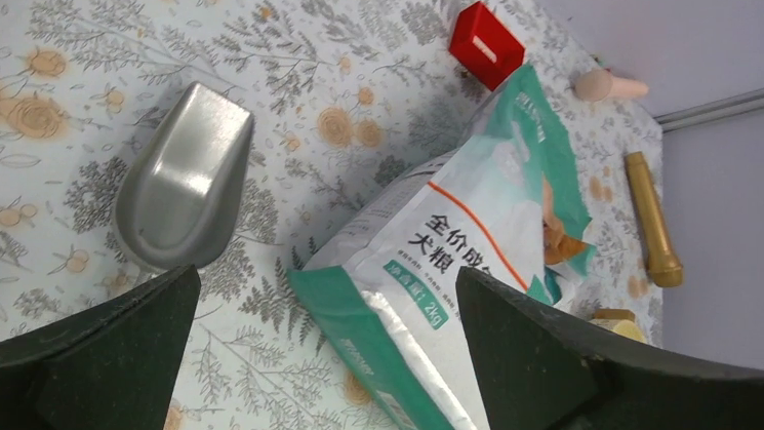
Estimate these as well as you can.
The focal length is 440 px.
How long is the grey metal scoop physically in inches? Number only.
5.4
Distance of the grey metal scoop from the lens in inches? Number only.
13.0
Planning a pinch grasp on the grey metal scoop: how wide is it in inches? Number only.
3.2
